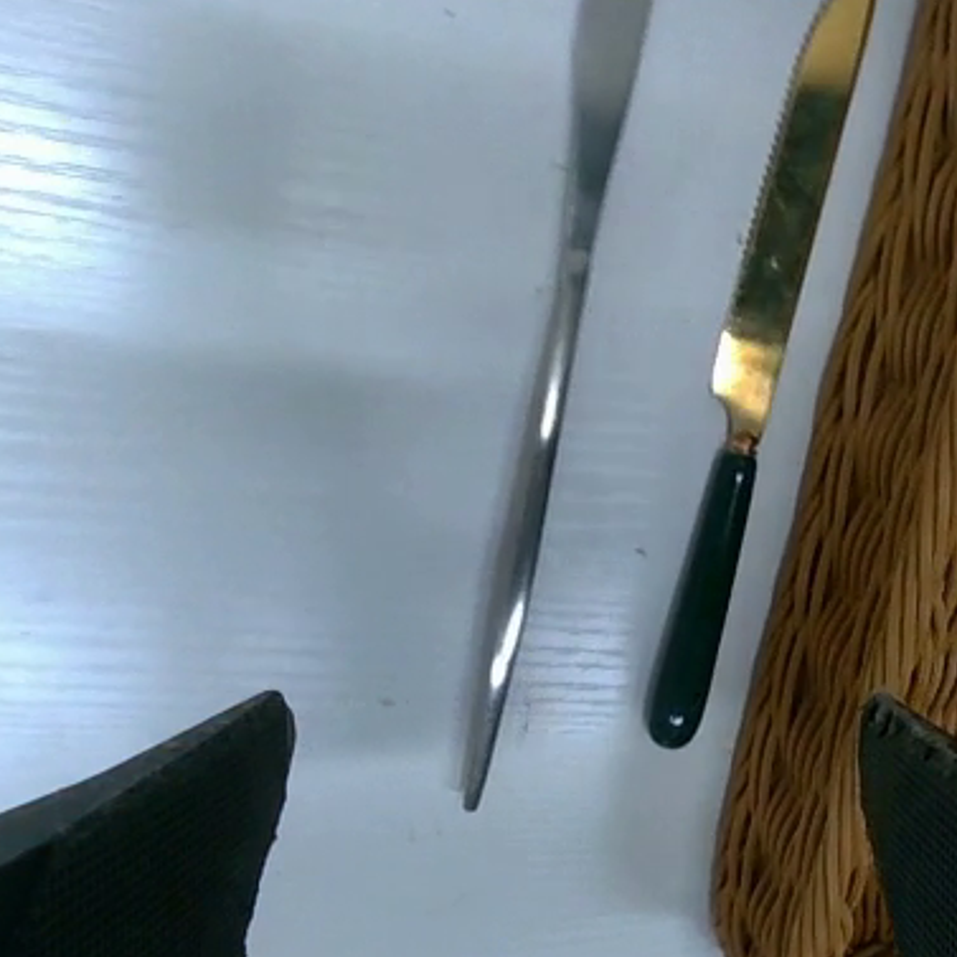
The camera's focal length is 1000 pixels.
To tow the green-handled gold knife located at (831, 52) toward the nearer side edge of the picture, do you pull it right?
Answer:
yes
If you stood behind the camera looking the way it points, which hand would be on the side of the green-handled gold knife located at (831, 52): right or left?
Answer:
right
If the photo were rotated 90 degrees clockwise, which would be further right: the silver knife located at (600, 34) or the dark green handle?
Answer:
the silver knife
